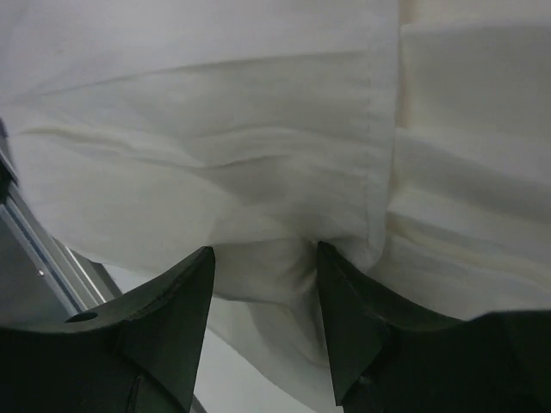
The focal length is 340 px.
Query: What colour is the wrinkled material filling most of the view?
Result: It is white, or off-white in the dim light.
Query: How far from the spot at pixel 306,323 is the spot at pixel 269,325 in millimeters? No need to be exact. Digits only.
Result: 22
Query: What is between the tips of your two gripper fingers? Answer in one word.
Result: Fabric
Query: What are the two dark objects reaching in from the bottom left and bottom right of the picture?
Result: They are the two fingers of my gripper.
